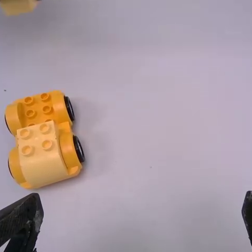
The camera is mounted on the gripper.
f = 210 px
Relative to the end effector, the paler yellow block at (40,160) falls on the left.
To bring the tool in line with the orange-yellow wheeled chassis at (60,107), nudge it left.
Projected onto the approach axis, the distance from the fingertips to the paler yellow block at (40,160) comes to 6.9cm.
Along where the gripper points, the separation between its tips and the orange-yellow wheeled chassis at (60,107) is 11.7cm.
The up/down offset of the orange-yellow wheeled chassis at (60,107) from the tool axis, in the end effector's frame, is 0.4cm up.
